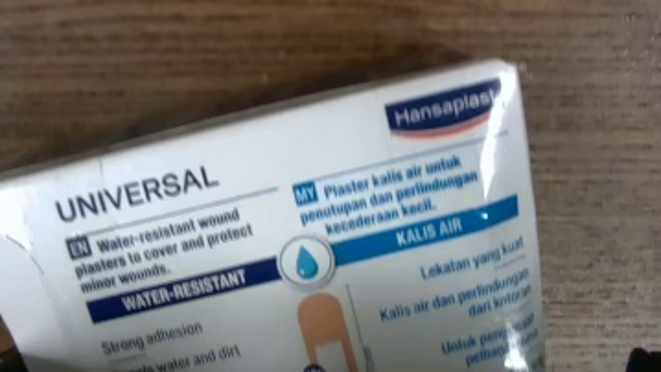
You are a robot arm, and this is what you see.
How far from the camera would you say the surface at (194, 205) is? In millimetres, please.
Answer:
The surface at (194, 205) appears at a camera distance of 81 millimetres.
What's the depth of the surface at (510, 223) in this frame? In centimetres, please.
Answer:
The range from the camera to the surface at (510, 223) is 8.4 centimetres.
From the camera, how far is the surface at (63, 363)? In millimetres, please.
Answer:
From the viewpoint of this photo, the surface at (63, 363) is 87 millimetres away.
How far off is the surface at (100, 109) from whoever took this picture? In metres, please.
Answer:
From the viewpoint of this photo, the surface at (100, 109) is 0.116 metres away.
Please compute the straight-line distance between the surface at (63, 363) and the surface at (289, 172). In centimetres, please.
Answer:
The estimated distance from the surface at (289, 172) to the surface at (63, 363) is 4.3 centimetres.
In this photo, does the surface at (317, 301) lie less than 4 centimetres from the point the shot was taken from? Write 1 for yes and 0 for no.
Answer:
0
